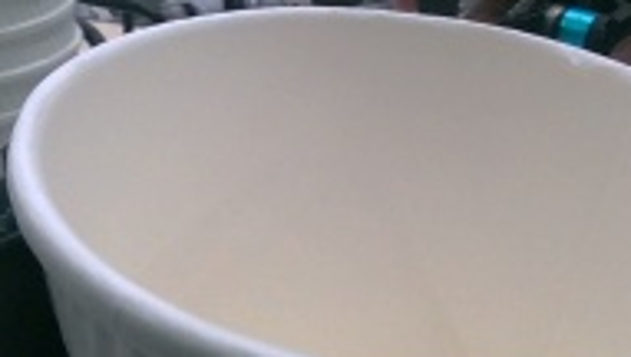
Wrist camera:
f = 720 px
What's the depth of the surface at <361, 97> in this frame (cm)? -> 9.7 centimetres
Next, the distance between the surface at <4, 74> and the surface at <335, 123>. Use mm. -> 175 millimetres
